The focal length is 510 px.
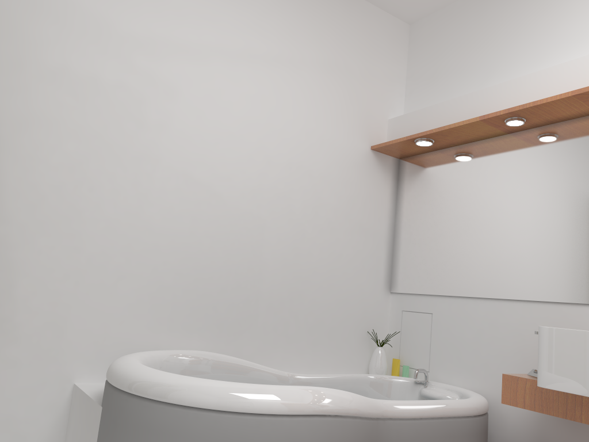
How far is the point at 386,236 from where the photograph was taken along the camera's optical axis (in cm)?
329

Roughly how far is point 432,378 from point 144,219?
71.4 inches

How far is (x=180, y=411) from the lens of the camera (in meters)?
1.53

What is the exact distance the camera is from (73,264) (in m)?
2.20

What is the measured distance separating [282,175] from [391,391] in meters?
1.34

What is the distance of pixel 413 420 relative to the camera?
205 cm

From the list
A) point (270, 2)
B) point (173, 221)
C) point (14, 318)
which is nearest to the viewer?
point (14, 318)

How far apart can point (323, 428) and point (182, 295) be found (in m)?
1.10

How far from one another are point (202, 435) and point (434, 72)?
266cm

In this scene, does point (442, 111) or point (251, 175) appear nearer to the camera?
point (251, 175)

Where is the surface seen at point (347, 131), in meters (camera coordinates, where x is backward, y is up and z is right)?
(-3.15, 0.55, 0.33)

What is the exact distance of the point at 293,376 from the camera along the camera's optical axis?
2.50 m

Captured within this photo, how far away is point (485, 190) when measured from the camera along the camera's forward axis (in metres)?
2.81

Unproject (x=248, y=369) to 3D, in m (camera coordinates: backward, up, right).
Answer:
(-2.44, -0.71, -0.22)

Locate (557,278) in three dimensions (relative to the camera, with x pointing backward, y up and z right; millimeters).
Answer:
(-2404, -272, 1240)

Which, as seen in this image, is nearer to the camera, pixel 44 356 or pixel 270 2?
pixel 44 356

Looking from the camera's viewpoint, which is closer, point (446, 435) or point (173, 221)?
point (446, 435)

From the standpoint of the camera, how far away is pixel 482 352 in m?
2.67

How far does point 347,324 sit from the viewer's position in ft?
9.99

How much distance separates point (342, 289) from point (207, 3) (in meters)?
1.76

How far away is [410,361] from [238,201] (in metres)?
1.41

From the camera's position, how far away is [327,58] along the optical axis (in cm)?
311

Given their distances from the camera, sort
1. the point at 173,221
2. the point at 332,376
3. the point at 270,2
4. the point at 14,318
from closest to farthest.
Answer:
the point at 14,318 → the point at 173,221 → the point at 332,376 → the point at 270,2
